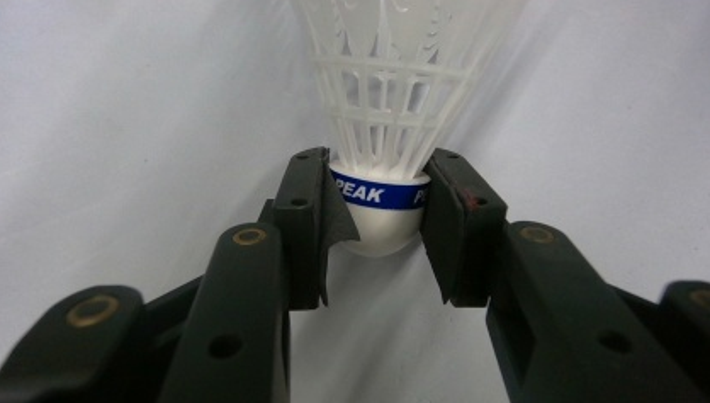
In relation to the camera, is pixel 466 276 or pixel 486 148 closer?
pixel 466 276

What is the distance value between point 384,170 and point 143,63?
0.246ft

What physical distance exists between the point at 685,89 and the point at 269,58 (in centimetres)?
12.5

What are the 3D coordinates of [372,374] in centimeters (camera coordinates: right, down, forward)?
(0.5, 5.1, 10.7)

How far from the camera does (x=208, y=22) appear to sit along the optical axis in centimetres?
10.3

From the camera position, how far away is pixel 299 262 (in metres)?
0.078

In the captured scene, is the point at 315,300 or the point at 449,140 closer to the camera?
the point at 315,300

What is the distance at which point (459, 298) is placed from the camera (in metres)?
0.082

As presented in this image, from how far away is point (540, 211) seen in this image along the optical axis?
0.109m

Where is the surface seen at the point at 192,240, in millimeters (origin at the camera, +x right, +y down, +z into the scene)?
(-46, 11, 104)

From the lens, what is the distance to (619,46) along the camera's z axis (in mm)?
109

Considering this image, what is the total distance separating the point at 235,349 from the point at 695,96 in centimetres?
14.4

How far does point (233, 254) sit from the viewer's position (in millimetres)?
69

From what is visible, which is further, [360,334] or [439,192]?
[360,334]

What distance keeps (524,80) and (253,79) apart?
0.079 metres

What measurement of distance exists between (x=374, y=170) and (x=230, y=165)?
1.71 inches

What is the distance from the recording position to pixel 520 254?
0.226 ft

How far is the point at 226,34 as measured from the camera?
0.340 feet

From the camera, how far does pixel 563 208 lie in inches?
4.29

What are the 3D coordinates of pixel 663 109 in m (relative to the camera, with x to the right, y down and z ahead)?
(0.094, -0.028, 0.110)

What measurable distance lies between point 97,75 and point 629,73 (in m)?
0.155
